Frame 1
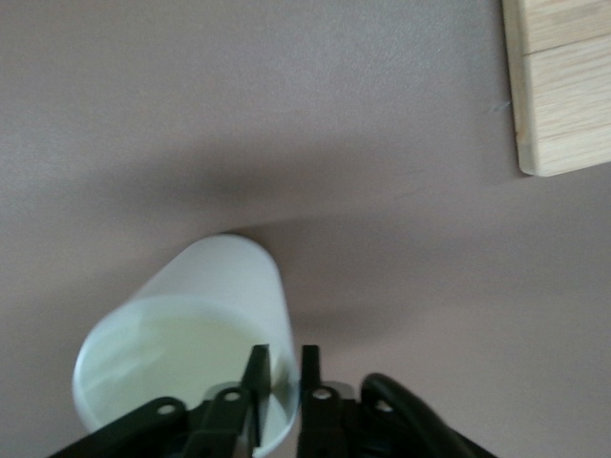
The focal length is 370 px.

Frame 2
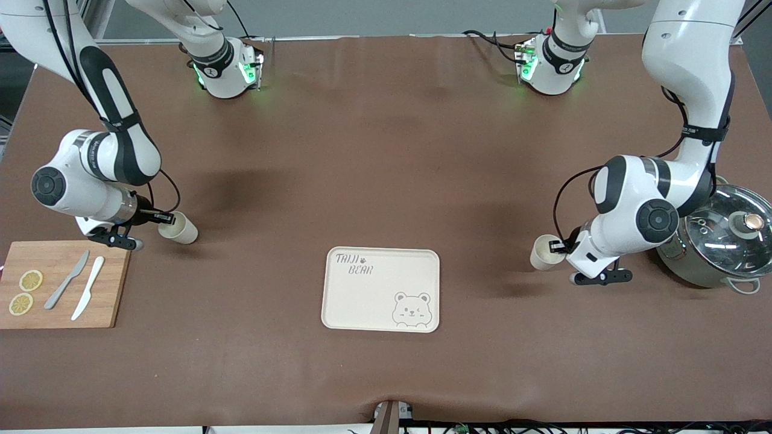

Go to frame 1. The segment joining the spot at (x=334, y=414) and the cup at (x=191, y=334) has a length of 0.09 m.
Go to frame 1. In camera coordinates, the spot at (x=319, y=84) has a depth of 0.17 m.
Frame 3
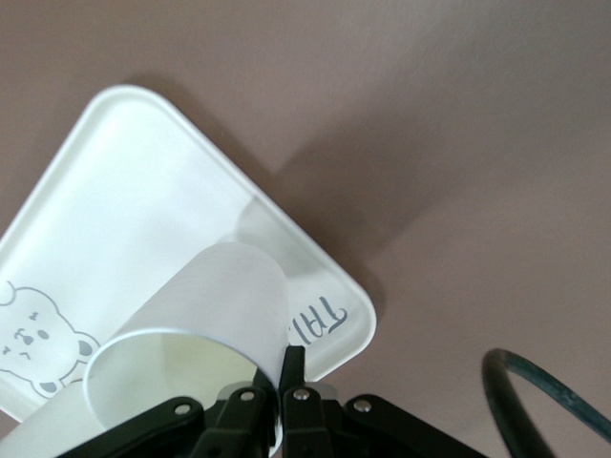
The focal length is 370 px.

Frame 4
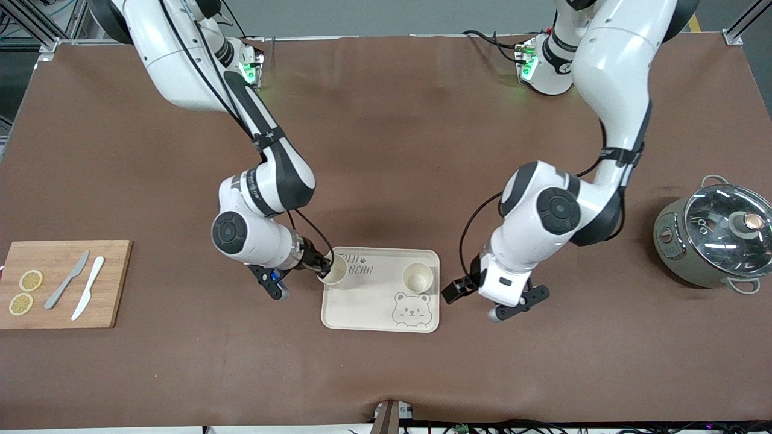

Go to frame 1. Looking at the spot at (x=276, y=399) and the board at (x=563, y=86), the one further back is the board at (x=563, y=86).
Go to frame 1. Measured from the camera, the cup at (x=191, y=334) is 0.17 m away.
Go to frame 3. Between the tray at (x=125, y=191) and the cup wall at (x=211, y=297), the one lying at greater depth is the tray.
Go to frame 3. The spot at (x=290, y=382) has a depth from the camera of 0.13 m.
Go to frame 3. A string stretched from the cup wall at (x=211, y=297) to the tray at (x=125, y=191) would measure 0.13 m.
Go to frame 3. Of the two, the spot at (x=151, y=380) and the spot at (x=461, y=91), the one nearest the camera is the spot at (x=151, y=380).
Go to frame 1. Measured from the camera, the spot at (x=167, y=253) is 0.20 m away.
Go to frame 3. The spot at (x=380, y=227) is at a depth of 0.23 m.
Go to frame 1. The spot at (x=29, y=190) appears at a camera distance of 0.19 m.
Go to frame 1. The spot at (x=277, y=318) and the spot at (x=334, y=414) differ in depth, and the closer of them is the spot at (x=334, y=414).
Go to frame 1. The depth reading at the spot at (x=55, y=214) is 0.19 m.
